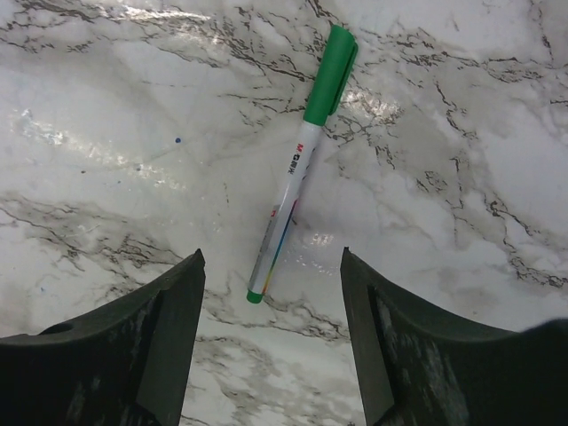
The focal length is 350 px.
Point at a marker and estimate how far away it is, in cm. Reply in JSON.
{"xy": [340, 52], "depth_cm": 15.1}
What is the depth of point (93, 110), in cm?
17.0
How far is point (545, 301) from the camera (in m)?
0.199
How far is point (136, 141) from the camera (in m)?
0.175
